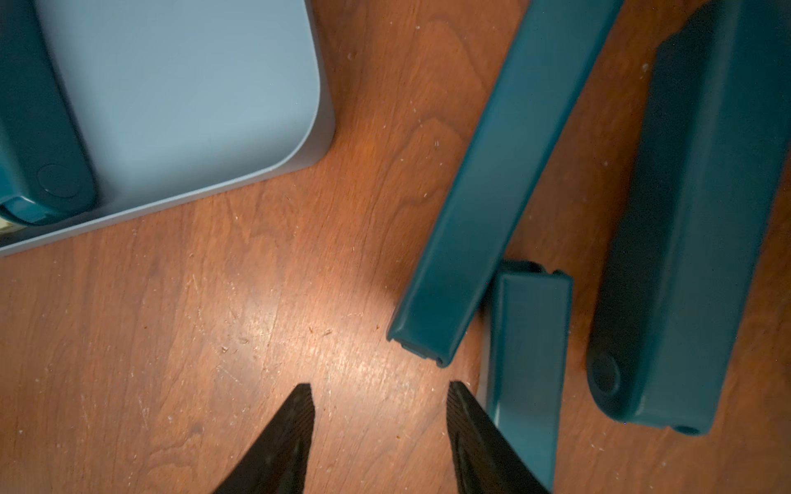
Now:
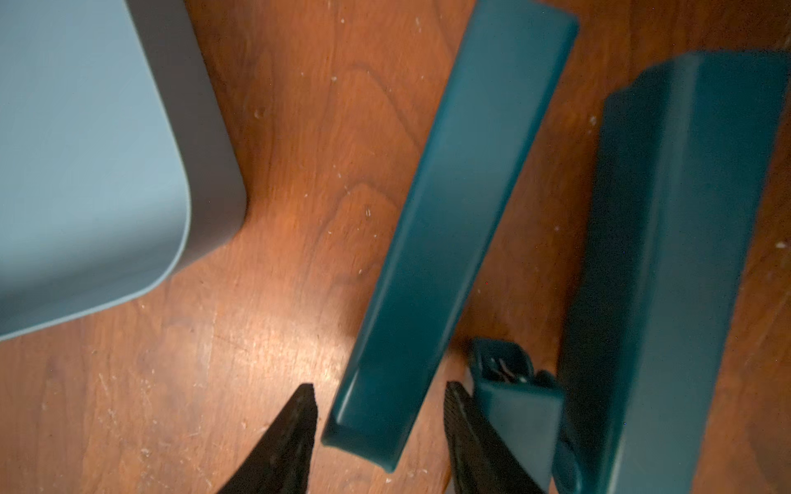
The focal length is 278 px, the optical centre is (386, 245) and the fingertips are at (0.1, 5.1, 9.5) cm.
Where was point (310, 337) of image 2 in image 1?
[375, 254]
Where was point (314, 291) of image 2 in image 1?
[383, 211]
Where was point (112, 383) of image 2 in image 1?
[203, 284]
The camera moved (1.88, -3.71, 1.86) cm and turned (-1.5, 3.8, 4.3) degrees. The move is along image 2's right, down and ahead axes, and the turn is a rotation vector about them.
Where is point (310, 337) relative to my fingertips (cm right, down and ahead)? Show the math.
Same point in image 1: (375, 254)
Lens distortion: small
With the camera's turn undone = (375, 254) rotated by (1.5, -3.8, -4.3) degrees = (357, 248)
Shift in y = 248 − 337 = -89 px
Pixels from centre = 248 − 245 = 3 px
Depth = (focal length × move down − pixels from centre × move ahead) / shift = (278 × (-3.71) − 3 × 1.86) / (-89) = (-1031.38 − 5.58) / (-89) = -1036.96 / (-89) = 11.7 cm
Right of the camera ≈ -3.2 cm
Down from the camera ≈ 3.6 cm
From the fingertips = (right, down, depth) − fingertips = (-3.2, 3.6, 11.7) − (0.1, 5.1, 9.5) = (-3.3, -1.5, 2.2) cm
Between the fingers? no
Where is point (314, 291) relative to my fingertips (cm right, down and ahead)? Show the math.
Same point in image 1: (383, 211)
Lens distortion: small
With the camera's turn undone = (383, 211) rotated by (1.5, -3.8, -4.3) degrees = (362, 204)
Shift in y = 204 − 291 = -87 px
Pixels from centre = 204 − 245 = -41 px
Depth = (focal length × move down − pixels from centre × move ahead) / shift = (278 × (-3.71) − (-41) × 1.86) / (-87) = (-1031.38 − (-76.26)) / (-87) = -955.12 / (-87) = 11.0 cm
Right of the camera = (x − centre x) × depth / focal length = (314 − 386) × 11.0 / 278 = -2.8 cm
Down from the camera = (y − centre y) × depth / focal length = (291 − 245) × 11.0 / 278 = 1.8 cm
From the fingertips = (right, down, depth) − fingertips = (-2.8, 1.8, 11.0) − (0.1, 5.1, 9.5) = (-2.9, -3.3, 1.5) cm
Between the fingers? no
